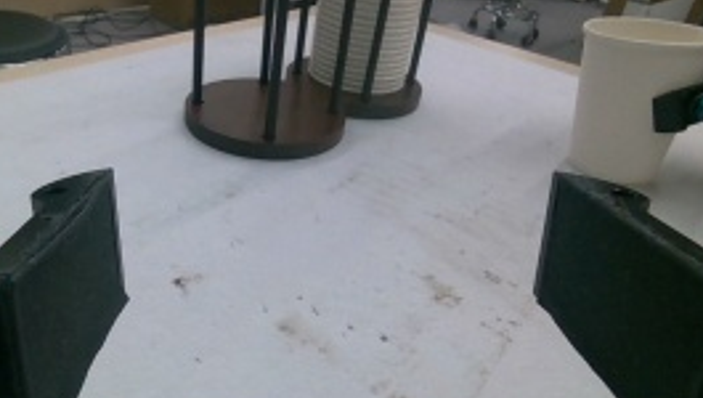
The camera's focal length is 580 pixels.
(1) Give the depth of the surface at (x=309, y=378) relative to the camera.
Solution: 21.0 cm
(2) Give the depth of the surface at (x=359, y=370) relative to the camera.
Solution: 21.8 cm
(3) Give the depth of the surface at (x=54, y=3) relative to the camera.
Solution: 263.7 cm
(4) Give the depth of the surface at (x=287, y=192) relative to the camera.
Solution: 31.9 cm
